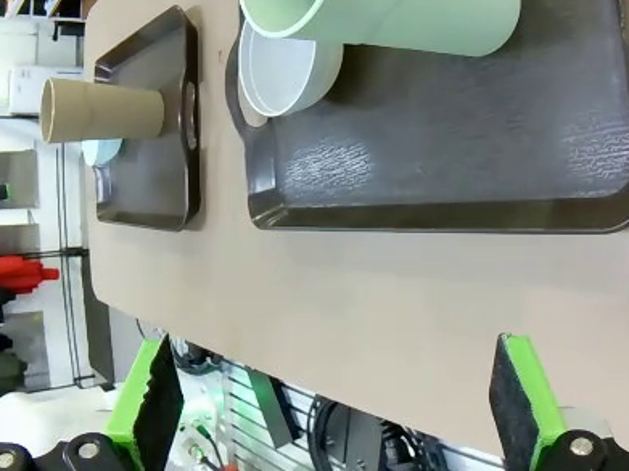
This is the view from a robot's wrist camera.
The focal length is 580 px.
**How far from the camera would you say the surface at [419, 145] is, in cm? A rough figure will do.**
Close to 42 cm.

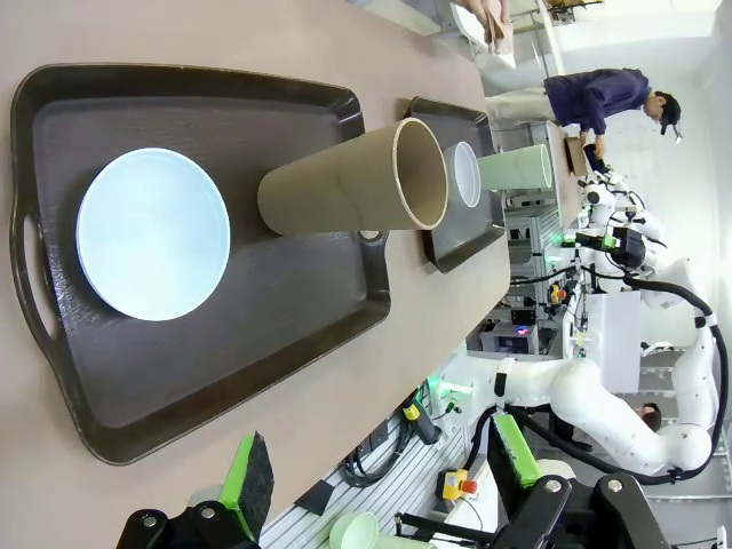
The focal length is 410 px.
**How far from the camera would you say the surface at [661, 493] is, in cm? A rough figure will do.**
Close to 228 cm.

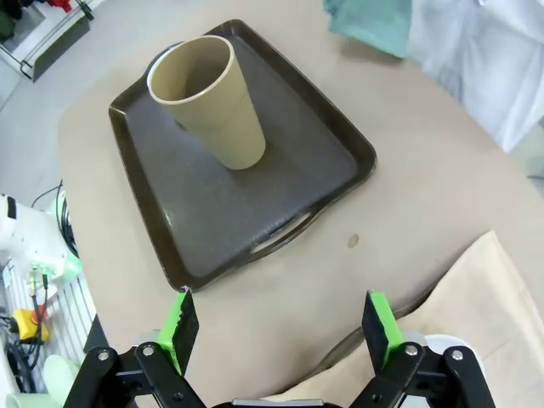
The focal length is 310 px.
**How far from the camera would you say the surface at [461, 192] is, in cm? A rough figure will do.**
Close to 32 cm.

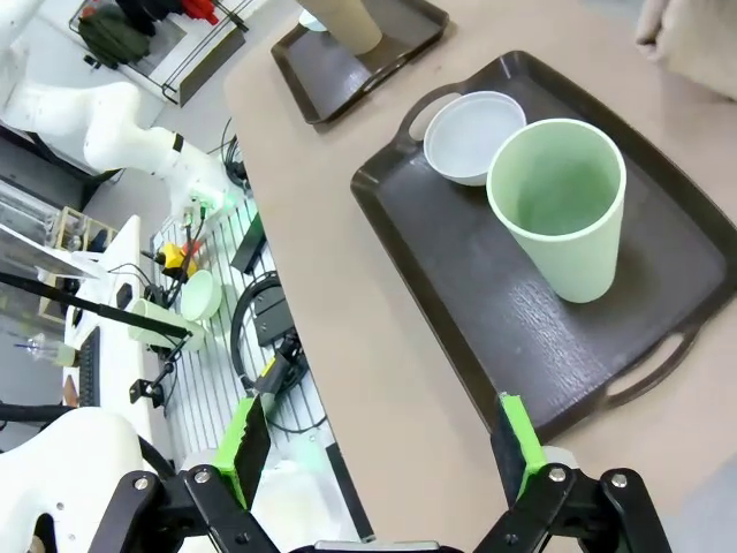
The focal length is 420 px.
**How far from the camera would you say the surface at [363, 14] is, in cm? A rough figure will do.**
Close to 58 cm.

